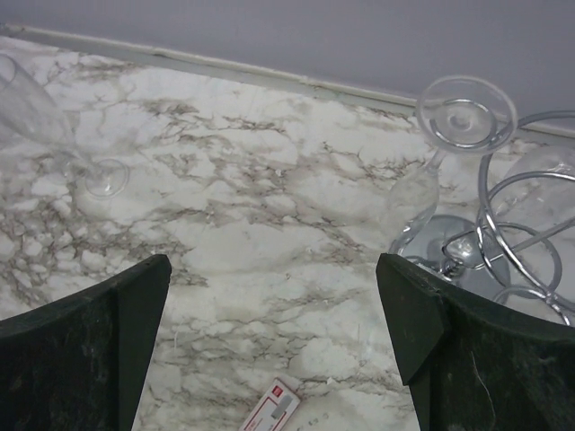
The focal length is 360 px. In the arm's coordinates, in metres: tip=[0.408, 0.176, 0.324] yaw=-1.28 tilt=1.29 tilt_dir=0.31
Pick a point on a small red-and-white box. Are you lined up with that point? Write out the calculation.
Small red-and-white box: pixel (278, 403)
Going straight down, the gripper lands at: (295, 332)
Error right in the image ~ -0.020 m
Error up in the image ~ -0.077 m
Image right, in the arm's axes = (cos(yaw), sin(yaw)) = (cos(-1.28), sin(-1.28)) = (0.287, -0.958)
Image up, in the arm's axes = (-sin(yaw), cos(yaw)) = (0.958, 0.287)
Move = error right * image right + error up * image up = -0.020 * (0.287, -0.958) + (-0.077) * (0.958, 0.287) = (-0.080, -0.003) m
New position = tip + move = (0.408, 0.176) + (-0.080, -0.003) = (0.328, 0.173) m
Length of the move = sqrt((-0.080)**2 + (-0.003)**2) = 0.080 m
Lined up (within 0.02 m)? 0.080 >= 0.02, so no
